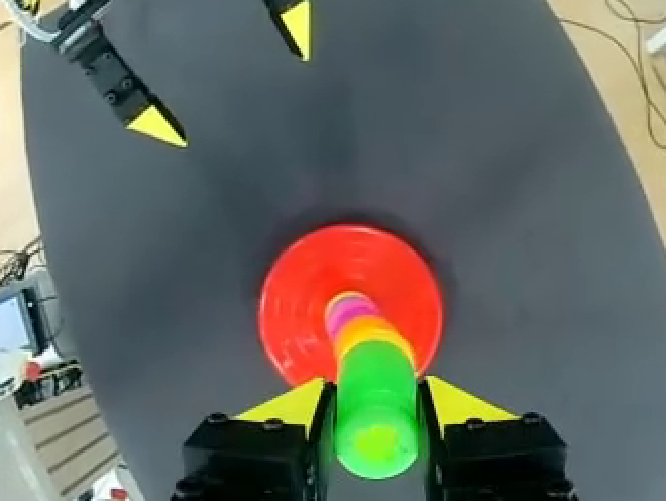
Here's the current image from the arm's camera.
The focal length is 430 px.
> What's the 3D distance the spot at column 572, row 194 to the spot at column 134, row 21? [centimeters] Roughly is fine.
around 55 cm
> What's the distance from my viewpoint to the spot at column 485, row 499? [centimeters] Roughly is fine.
around 7 cm
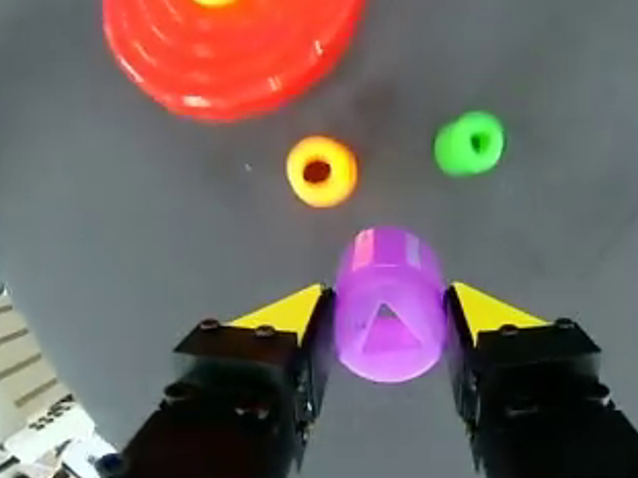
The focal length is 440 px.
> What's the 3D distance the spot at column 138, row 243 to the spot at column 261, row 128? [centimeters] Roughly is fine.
around 11 cm
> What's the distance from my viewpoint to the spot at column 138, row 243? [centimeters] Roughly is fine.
around 27 cm
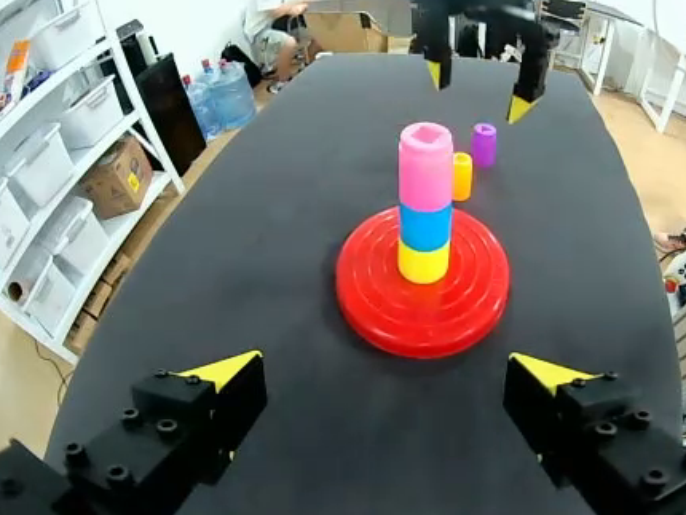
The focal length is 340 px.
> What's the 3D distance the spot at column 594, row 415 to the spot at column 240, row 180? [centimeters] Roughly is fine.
around 50 cm
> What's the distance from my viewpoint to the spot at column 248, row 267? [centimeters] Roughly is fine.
around 37 cm
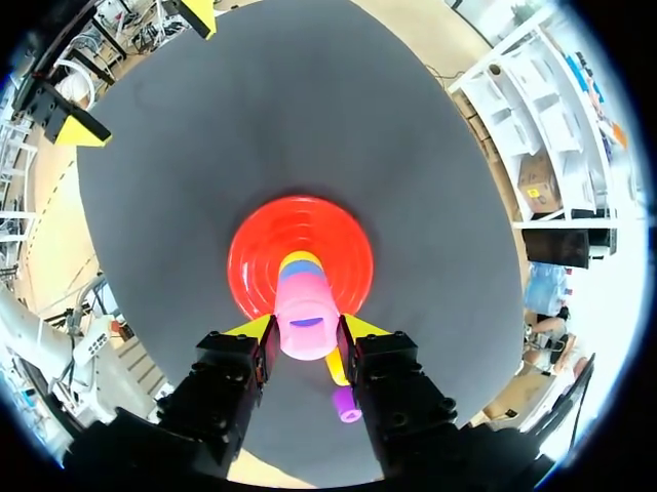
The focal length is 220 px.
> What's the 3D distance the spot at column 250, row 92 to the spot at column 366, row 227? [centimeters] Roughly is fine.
around 24 cm
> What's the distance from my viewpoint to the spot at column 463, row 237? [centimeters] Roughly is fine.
around 28 cm
